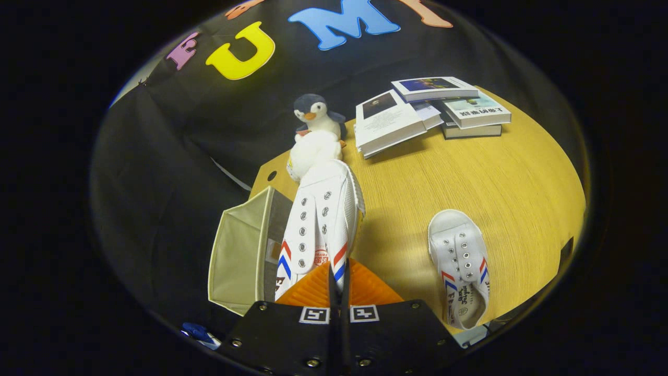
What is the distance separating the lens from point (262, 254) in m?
0.21

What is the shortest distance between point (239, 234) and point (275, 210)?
19.2cm

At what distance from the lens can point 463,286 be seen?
0.484ft

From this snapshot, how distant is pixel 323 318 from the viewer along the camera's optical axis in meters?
0.06

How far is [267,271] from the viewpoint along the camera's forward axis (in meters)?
0.20

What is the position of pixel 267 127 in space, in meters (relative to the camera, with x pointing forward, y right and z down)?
(0.731, -0.348, -0.380)

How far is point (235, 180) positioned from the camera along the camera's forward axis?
3.417 ft

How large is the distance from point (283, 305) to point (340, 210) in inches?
3.71

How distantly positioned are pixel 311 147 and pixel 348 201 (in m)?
0.34

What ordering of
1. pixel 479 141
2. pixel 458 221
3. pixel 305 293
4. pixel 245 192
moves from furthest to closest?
pixel 245 192, pixel 479 141, pixel 458 221, pixel 305 293

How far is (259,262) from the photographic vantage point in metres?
0.20

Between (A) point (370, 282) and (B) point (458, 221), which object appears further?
(B) point (458, 221)

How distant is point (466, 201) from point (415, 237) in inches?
4.94

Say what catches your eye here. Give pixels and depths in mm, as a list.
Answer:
- plush penguin (315, 115): 460 mm
- white canvas shoe (321, 219): 151 mm
- wooden table (469, 177): 268 mm
- beige storage box (242, 255): 351 mm

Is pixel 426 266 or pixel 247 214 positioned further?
pixel 247 214

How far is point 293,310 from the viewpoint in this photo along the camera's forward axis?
0.211 ft

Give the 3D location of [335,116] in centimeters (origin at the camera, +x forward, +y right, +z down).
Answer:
(48.4, -0.9, -28.1)

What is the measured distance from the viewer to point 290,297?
0.08 m
